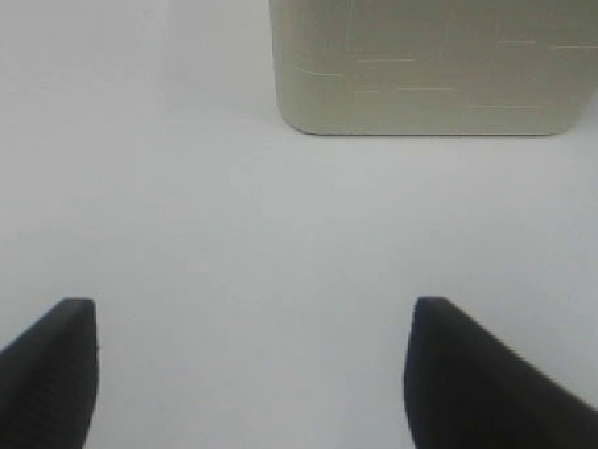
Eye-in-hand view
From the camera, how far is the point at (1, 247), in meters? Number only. 0.359
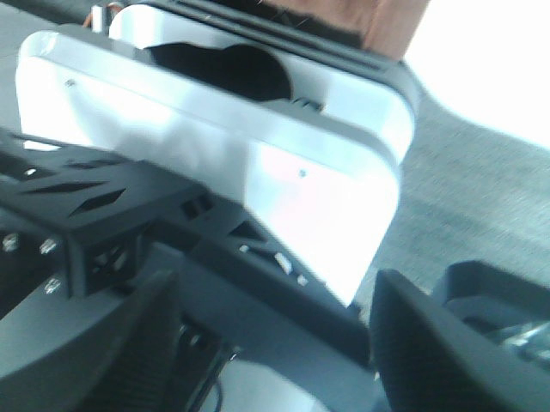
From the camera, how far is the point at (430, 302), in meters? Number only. 0.097
